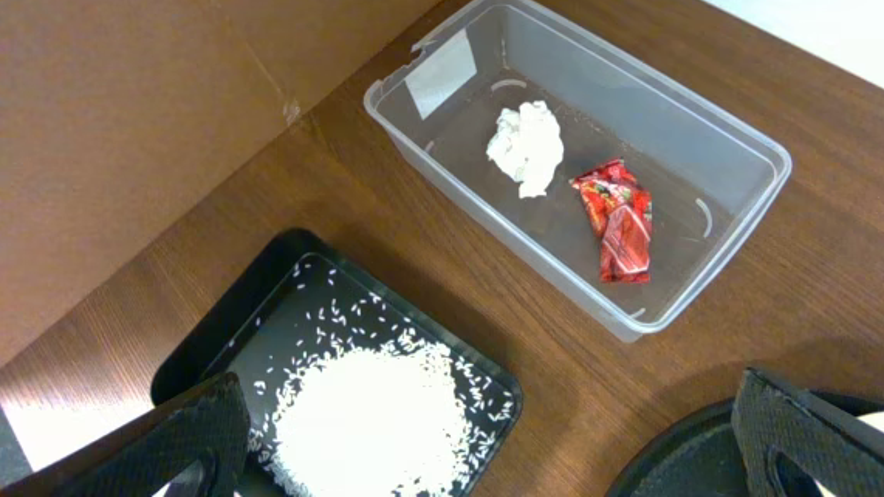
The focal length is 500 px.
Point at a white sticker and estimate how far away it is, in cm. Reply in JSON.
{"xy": [448, 68], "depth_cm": 50.6}
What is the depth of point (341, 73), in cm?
57.3
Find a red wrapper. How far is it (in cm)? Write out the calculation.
Position in the image: (615, 197)
Opposite edges: (603, 165), (639, 281)
Size in pixels = sqrt((639 - 603)^2 + (281 - 165)^2) = 121 px
Real size: about 11.1 cm
Depth = focal length * real size / size in pixels = 500 * 11.1 / 121 = 45.9 cm
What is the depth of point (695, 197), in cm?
47.0
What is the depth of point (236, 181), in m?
0.54
